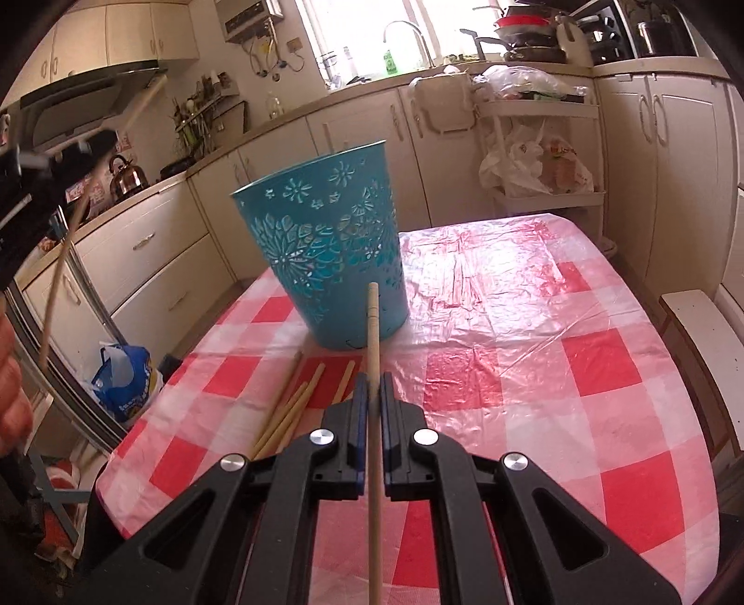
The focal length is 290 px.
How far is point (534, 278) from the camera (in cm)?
26.0
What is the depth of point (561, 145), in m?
0.669
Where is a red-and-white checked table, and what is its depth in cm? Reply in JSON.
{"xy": [581, 372], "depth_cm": 16.0}
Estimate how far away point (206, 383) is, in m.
0.262
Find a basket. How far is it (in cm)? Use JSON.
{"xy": [325, 260], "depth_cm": 19.7}
